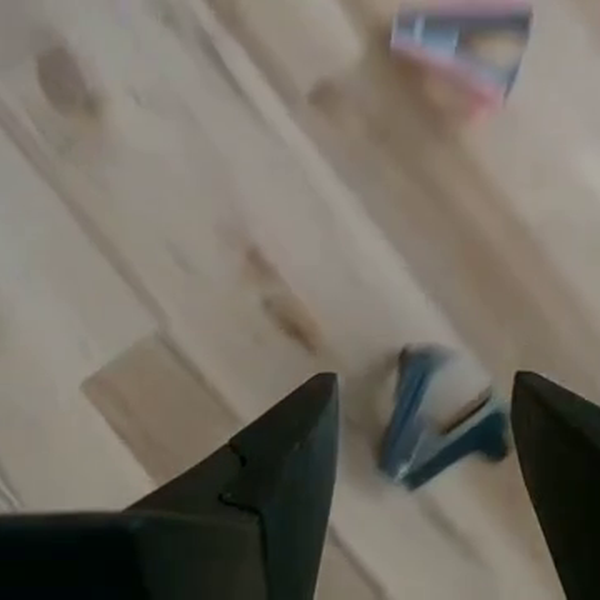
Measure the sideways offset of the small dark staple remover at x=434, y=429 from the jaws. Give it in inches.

To line the gripper up with the small dark staple remover at x=434, y=429, it needs to move 0.4in right.

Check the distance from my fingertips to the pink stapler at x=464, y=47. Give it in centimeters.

Distance from the claw tips to the pink stapler at x=464, y=47 is estimated at 15.9cm.

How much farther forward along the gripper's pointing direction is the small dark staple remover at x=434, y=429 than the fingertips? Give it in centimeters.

Along where the gripper points, the separation between its tips and the small dark staple remover at x=434, y=429 is 9.3cm.

